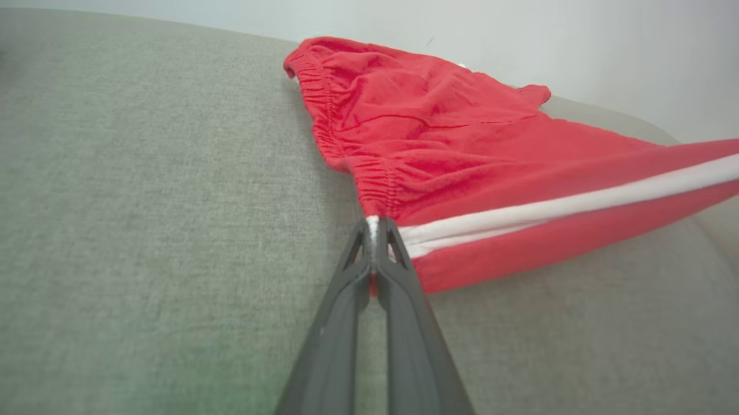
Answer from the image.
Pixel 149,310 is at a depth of 10.2 cm.
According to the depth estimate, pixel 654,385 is 13.8 cm from the camera.
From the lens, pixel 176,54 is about 22.1 cm away.
